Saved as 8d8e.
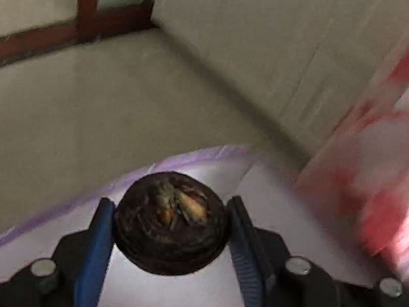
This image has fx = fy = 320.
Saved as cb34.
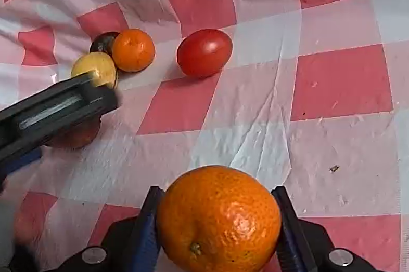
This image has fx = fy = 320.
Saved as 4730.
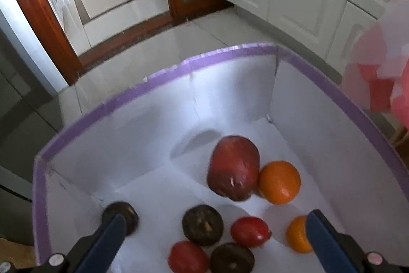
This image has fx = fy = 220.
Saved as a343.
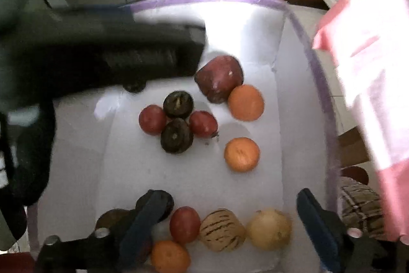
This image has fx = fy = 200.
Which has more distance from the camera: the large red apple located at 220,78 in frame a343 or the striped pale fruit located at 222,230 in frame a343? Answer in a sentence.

Ranking the striped pale fruit located at 222,230 in frame a343 and the large red apple located at 220,78 in frame a343 by depth, the farther comes out as the large red apple.

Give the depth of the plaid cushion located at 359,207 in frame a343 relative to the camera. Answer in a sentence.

Relative to the camera, the plaid cushion located at 359,207 in frame a343 sits at a depth of 28 cm.

